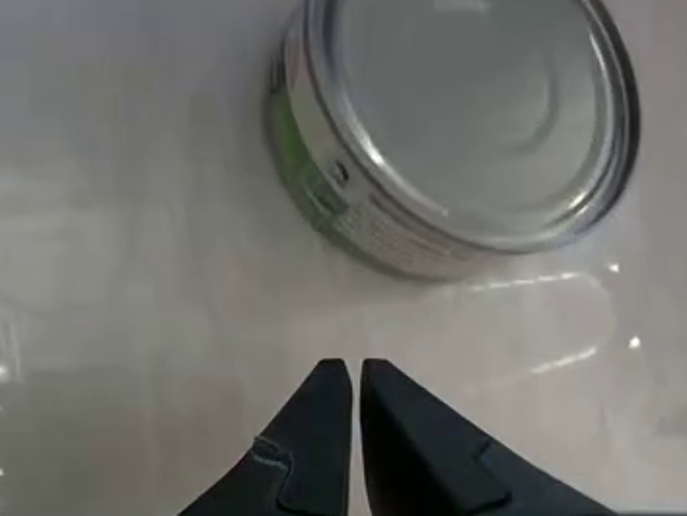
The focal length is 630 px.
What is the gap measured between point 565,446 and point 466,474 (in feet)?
0.378

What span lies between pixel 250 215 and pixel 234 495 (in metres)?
0.095

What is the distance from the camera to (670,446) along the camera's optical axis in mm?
183

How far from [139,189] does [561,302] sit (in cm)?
11.8

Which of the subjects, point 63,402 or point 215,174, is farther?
point 215,174

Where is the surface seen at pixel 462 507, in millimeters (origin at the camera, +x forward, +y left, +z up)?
(62, -12, -24)

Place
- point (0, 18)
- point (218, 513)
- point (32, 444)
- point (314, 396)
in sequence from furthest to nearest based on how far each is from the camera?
point (0, 18)
point (32, 444)
point (314, 396)
point (218, 513)

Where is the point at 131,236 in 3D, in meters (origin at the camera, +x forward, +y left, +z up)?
(0.138, 0.047, 0.005)

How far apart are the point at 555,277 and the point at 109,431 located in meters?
0.125

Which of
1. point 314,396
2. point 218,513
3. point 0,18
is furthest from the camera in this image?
point 0,18

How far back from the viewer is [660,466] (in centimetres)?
18.0

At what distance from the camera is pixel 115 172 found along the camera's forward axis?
141mm

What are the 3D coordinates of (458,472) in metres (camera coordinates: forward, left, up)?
(0.068, -0.012, -0.023)

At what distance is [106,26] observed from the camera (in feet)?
0.492

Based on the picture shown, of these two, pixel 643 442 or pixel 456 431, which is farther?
pixel 643 442

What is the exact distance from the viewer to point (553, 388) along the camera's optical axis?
0.567 feet

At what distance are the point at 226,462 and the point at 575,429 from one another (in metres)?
0.096

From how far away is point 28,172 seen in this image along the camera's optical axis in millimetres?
134

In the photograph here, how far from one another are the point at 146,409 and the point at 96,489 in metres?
0.018

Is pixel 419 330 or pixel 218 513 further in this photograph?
pixel 419 330

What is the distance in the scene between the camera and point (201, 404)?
0.134m

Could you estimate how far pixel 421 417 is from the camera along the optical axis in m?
0.082

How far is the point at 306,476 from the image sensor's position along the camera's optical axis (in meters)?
0.065
